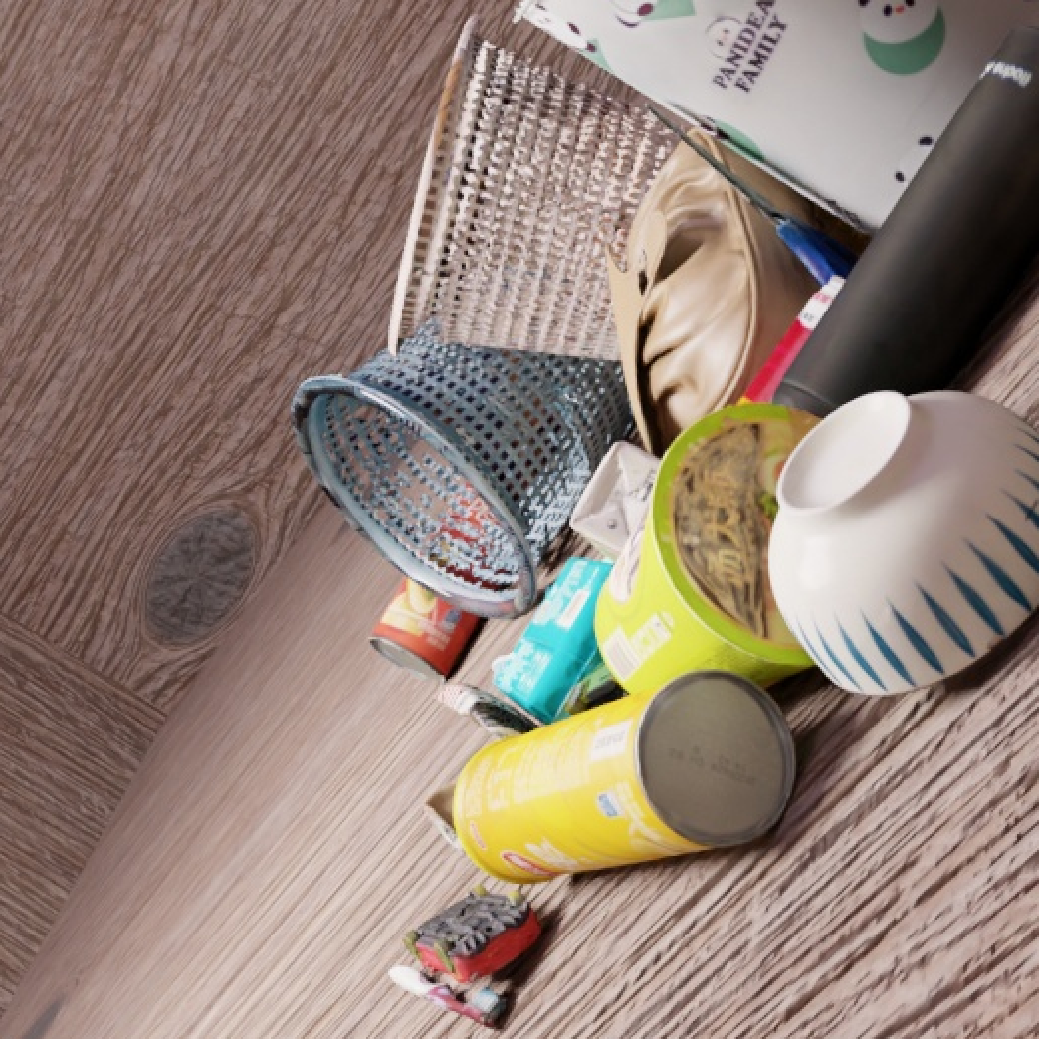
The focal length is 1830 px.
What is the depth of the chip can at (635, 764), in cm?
78.8
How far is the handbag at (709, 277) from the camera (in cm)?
103.6
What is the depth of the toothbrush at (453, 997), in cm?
92.1
